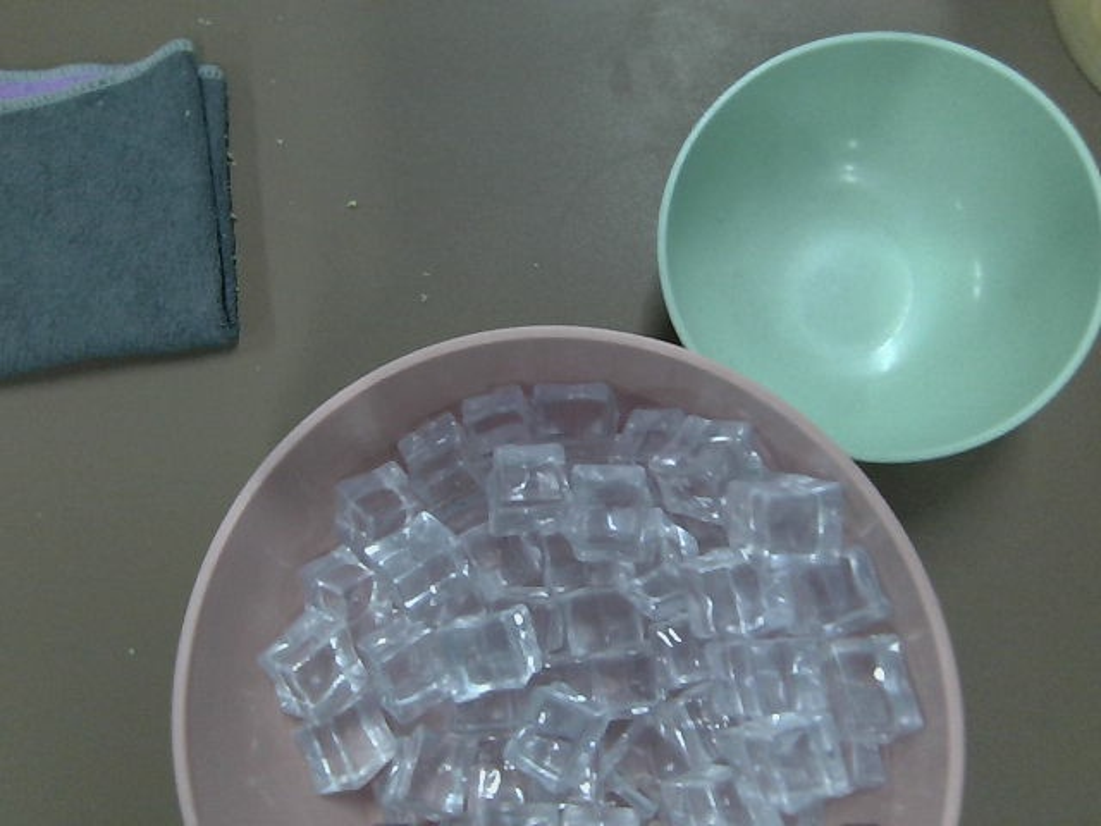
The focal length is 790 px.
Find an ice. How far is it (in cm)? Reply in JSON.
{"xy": [346, 749], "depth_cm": 24.8}
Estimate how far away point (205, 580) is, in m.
0.212
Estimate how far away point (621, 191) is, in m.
0.312
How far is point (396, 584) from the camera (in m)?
0.249
